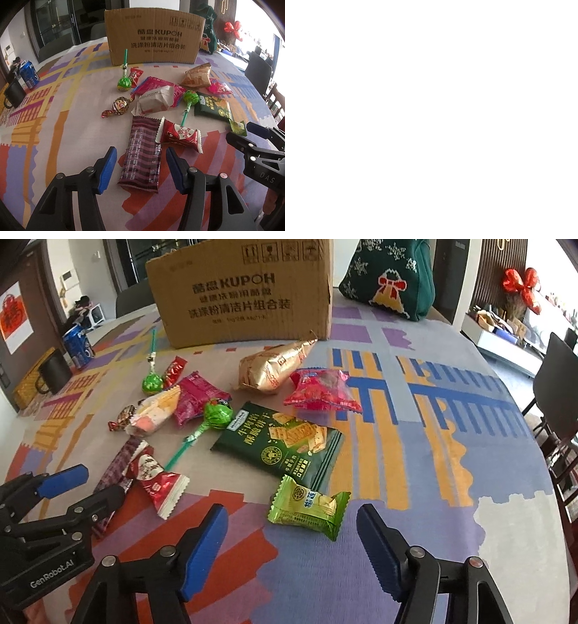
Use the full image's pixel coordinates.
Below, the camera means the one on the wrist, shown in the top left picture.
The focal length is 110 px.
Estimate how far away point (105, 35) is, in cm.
51.3
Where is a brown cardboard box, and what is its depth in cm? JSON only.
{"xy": [154, 37], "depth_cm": 19.3}
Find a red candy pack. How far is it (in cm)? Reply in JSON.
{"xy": [180, 136], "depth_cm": 12.4}
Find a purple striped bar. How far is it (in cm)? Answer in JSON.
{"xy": [142, 156], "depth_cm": 12.3}
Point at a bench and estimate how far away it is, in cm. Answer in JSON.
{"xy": [53, 142], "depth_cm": 13.8}
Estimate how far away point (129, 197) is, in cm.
10.2
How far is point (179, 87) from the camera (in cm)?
18.0
